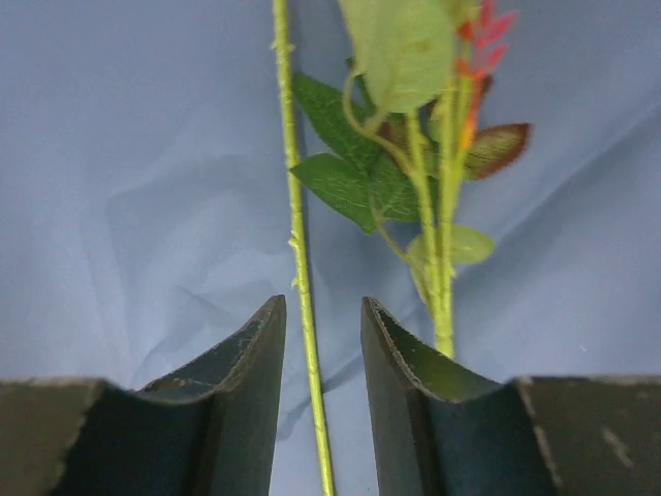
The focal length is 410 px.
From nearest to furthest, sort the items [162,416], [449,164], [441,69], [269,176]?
[162,416] → [441,69] → [449,164] → [269,176]

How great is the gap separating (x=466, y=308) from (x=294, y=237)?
0.085m

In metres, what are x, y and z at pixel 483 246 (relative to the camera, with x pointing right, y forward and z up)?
(0.064, 0.167, 0.001)

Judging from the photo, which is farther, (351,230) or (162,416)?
(351,230)

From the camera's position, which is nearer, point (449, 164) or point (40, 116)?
point (449, 164)

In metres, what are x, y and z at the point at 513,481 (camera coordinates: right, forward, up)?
(0.017, 0.036, -0.021)

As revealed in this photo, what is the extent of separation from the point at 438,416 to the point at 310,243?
14.2 centimetres

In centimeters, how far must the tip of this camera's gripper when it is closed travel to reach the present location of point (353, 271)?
4.1

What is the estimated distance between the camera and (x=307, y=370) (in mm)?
197

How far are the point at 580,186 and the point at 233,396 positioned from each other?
16.8 centimetres

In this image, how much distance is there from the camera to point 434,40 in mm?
117

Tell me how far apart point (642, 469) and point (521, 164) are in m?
0.161

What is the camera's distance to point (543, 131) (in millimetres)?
167

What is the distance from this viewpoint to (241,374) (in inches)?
3.15

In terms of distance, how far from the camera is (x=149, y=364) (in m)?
0.206

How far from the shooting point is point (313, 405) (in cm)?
20.1

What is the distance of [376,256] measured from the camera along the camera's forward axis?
0.184 metres

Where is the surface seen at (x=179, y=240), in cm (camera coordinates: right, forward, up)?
(-7.1, 19.2, 0.4)

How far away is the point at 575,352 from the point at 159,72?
22.8cm

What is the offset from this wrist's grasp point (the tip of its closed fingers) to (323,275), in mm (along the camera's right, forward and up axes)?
(0, 39, 9)

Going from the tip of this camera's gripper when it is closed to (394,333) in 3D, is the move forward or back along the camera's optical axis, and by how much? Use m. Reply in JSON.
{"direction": "back", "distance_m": 0.044}

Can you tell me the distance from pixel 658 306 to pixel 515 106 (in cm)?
10.9

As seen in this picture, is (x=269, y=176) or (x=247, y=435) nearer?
(x=247, y=435)

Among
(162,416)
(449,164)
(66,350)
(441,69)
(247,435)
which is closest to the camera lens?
(162,416)

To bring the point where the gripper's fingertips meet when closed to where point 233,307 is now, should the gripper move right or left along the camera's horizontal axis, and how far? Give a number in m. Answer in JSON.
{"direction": "left", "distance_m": 0.044}

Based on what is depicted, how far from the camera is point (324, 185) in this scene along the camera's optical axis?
0.546ft

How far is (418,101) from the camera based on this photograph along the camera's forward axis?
5.01 inches
